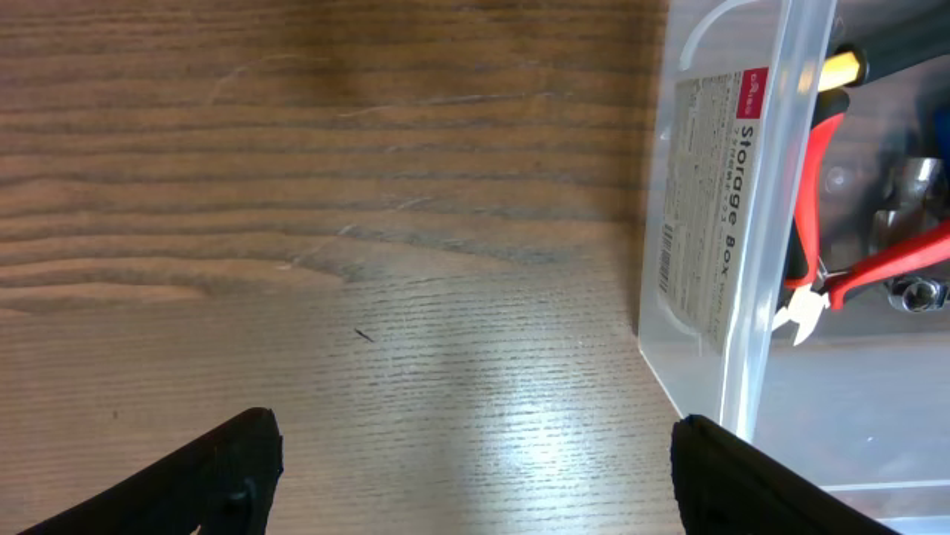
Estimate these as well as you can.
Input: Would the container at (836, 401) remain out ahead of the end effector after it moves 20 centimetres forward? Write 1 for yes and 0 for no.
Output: 0
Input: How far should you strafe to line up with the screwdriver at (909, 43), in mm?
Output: 162 millimetres right
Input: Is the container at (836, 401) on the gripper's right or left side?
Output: Right
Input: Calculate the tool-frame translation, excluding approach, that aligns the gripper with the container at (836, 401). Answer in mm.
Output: 186 millimetres right and 99 millimetres down
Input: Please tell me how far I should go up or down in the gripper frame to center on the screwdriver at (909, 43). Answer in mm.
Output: 69 millimetres up
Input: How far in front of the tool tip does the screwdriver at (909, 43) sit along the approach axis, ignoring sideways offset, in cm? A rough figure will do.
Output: 13 centimetres
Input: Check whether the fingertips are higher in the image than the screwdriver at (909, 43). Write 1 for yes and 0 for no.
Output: 0
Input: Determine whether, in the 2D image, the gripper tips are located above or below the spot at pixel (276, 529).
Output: Above
